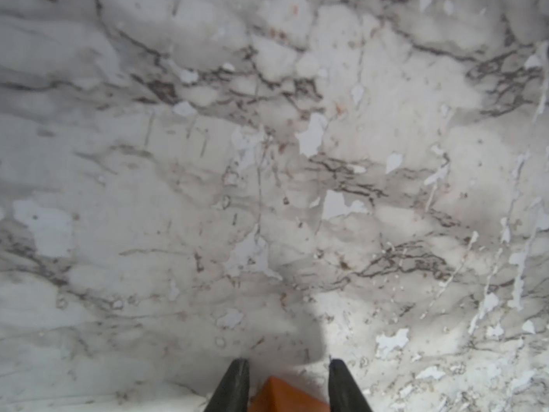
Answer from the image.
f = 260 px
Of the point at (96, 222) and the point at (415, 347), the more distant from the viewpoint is the point at (415, 347).
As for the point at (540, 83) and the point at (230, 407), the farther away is the point at (540, 83).
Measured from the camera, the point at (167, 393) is 0.093 m away.
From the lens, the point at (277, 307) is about 0.095 m away.
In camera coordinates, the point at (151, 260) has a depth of 0.085 m.
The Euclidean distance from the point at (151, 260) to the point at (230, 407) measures 0.047 m.
